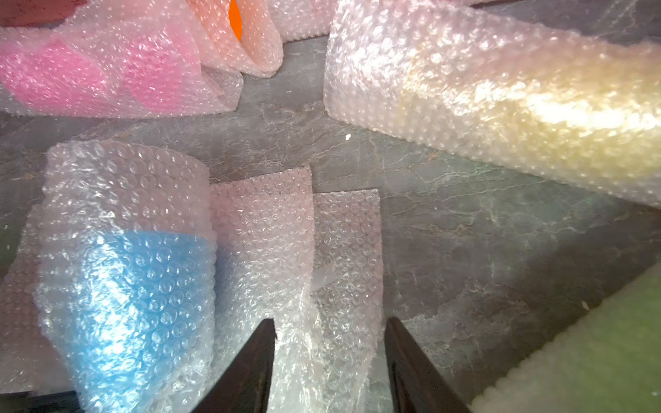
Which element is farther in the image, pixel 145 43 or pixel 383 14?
pixel 145 43

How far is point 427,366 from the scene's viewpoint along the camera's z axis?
0.072 metres

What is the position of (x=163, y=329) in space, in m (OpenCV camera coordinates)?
(-0.103, 0.075, 0.147)

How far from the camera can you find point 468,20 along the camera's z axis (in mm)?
159

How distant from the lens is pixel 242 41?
0.799 feet

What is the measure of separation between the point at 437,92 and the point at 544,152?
0.082m

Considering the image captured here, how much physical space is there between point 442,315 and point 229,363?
0.179 meters

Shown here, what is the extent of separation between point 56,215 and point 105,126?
0.857 ft

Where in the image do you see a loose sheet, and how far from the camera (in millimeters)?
(261, 244), 222 millimeters

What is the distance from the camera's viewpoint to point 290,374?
18.5cm

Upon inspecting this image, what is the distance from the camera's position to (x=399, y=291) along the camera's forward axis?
19.5cm

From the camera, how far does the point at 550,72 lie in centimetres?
14.6

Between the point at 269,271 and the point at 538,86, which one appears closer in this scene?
the point at 538,86

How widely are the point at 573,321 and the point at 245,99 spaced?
0.369m

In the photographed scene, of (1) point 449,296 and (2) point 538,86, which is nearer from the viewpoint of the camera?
(2) point 538,86

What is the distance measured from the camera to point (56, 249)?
0.414 feet

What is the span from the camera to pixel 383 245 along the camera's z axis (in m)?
0.208

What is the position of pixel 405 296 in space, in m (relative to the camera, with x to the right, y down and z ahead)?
(0.066, 0.073, 0.193)
